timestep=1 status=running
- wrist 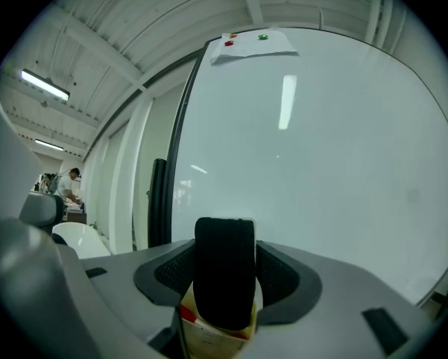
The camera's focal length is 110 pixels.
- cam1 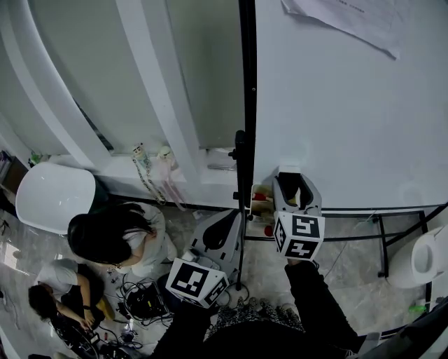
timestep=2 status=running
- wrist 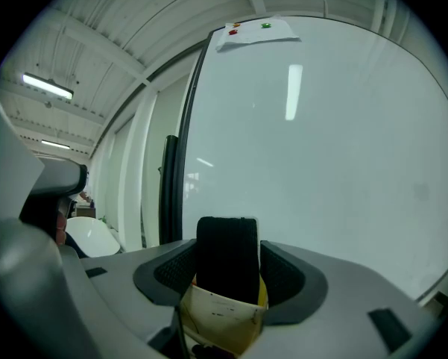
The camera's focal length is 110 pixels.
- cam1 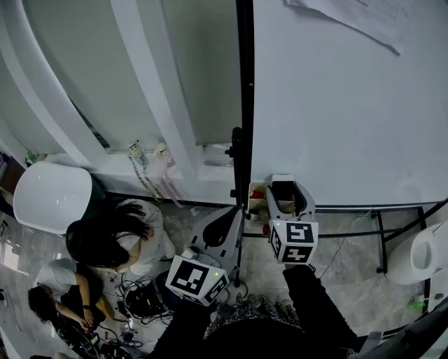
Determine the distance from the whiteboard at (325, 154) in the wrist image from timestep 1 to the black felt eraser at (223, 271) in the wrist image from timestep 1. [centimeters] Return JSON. {"value_cm": 15.6}
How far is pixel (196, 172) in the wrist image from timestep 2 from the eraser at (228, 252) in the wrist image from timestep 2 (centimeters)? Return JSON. {"value_cm": 10.6}
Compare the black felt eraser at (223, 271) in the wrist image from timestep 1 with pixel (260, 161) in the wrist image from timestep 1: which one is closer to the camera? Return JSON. {"value": "black felt eraser at (223, 271) in the wrist image from timestep 1"}
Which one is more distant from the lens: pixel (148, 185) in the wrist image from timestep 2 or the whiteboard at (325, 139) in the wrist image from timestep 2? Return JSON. {"value": "pixel (148, 185) in the wrist image from timestep 2"}
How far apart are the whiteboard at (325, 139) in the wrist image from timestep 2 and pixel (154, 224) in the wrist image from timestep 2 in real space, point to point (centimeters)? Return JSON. {"value_cm": 136.3}
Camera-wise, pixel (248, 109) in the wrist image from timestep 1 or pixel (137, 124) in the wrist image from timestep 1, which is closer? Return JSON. {"value": "pixel (248, 109) in the wrist image from timestep 1"}
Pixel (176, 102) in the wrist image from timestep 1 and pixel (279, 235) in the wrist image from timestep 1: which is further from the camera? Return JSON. {"value": "pixel (176, 102) in the wrist image from timestep 1"}
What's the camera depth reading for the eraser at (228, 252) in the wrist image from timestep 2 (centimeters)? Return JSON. {"value_cm": 9.1}
